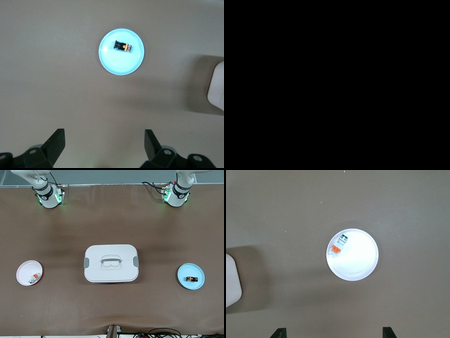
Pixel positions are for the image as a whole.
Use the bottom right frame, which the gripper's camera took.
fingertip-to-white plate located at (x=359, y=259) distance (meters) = 0.44
